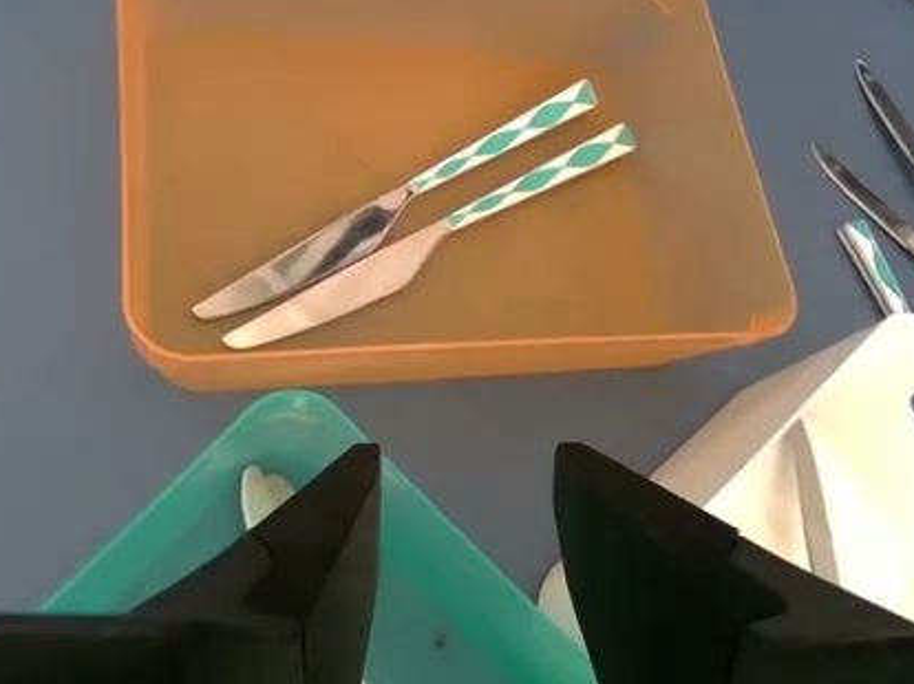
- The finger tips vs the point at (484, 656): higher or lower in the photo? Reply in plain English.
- The finger tips are higher in the photo.
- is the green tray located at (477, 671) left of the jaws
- no
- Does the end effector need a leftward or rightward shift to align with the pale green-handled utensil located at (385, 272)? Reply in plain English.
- Easy: left.
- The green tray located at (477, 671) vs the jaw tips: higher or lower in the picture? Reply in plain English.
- In the picture, the green tray located at (477, 671) appears lower than the jaw tips.
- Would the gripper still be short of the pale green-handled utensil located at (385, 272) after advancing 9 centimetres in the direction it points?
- yes
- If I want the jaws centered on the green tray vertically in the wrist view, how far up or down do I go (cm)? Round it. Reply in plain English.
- I'd say 15 centimetres down.
